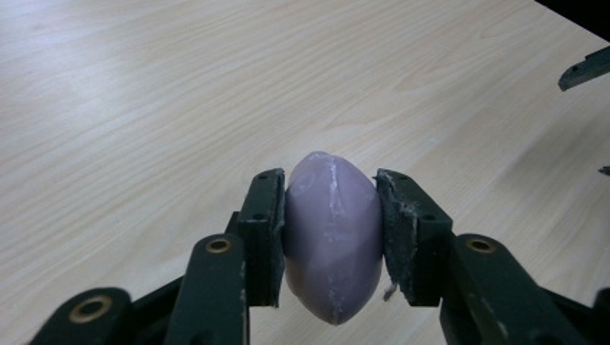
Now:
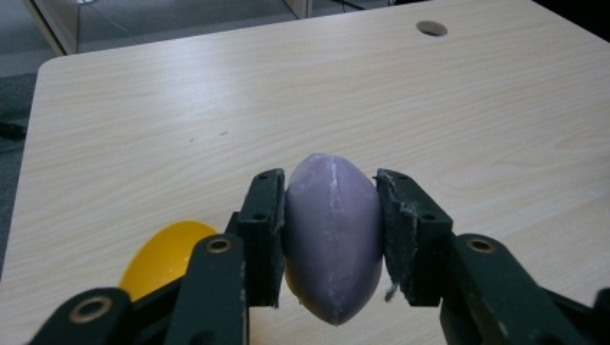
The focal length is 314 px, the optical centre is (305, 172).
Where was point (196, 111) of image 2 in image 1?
out of view
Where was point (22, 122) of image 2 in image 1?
out of view
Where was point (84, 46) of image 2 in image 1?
out of view
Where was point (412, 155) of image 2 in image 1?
[221, 144]
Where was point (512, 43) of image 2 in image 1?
out of view
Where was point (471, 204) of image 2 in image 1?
hidden
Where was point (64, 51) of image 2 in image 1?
out of view
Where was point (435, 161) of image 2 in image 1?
[251, 145]
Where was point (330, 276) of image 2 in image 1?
moved
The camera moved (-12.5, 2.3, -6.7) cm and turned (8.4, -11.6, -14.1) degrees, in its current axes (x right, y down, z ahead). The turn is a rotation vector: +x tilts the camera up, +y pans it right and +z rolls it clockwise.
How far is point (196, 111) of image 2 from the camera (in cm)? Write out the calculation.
Match in image 1: out of view, so can't triangulate
Depth ≈ 35.0 cm
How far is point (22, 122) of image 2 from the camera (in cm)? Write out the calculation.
Match in image 1: out of view, so can't triangulate
Depth ≈ 112.6 cm
